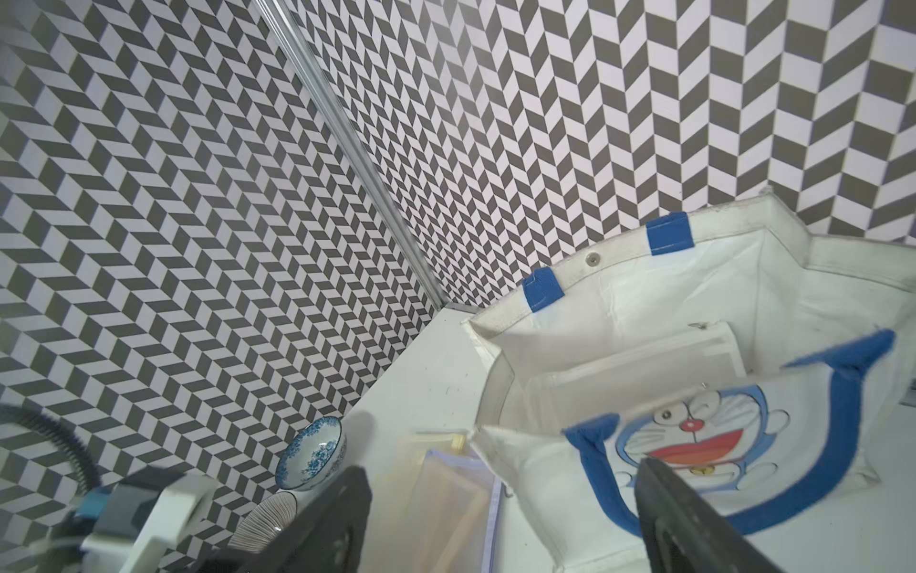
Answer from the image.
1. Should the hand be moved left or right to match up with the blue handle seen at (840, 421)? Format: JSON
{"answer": "right"}
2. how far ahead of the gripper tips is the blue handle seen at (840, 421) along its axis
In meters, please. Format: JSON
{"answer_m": 0.080}
